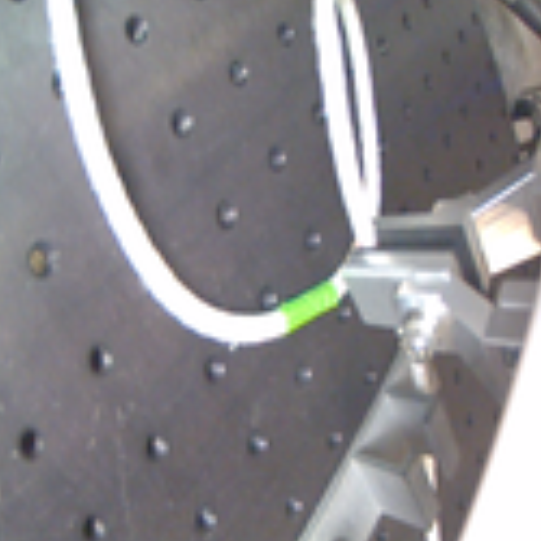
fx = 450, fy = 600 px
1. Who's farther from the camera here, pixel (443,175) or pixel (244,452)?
pixel (443,175)
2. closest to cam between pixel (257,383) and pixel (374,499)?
pixel (257,383)
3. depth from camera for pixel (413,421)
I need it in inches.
approximately 6.3 in
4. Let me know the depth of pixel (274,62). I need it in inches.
approximately 5.7 in
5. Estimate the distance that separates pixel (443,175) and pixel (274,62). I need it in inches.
approximately 4.0 in
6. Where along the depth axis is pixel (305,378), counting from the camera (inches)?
approximately 6.0 in
